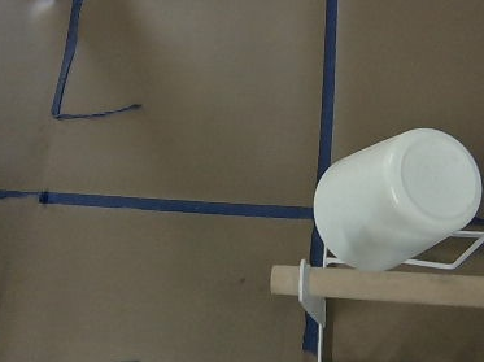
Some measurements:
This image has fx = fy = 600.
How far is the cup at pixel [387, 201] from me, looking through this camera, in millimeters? 305 mm
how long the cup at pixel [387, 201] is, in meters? 0.100 m
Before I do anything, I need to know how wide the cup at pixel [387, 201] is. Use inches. 2.4 in
